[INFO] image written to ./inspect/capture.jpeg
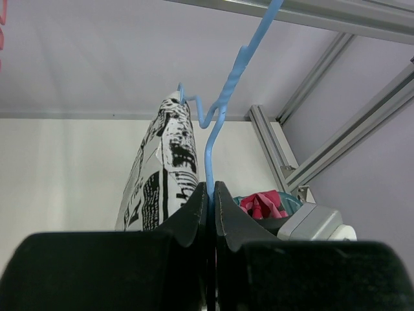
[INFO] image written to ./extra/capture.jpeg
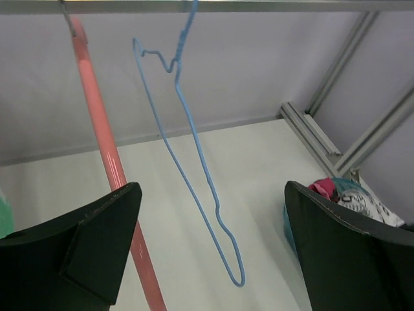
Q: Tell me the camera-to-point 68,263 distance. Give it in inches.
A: 3.1 inches
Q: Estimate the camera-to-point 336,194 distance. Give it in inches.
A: 19.9 inches
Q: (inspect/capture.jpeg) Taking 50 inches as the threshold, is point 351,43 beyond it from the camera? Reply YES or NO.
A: NO
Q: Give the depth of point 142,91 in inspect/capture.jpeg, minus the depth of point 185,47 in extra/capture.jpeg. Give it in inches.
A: 4.2 inches
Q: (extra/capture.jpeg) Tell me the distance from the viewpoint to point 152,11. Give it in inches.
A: 7.7 inches
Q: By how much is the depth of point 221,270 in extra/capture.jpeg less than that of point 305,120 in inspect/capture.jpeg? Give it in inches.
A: 11.4 inches
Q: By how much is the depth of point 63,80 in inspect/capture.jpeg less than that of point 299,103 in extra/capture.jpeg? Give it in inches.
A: 12.3 inches
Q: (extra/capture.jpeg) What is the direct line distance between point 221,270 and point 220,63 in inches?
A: 19.3 inches
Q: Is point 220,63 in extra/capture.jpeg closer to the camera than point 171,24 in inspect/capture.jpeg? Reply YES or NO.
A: NO
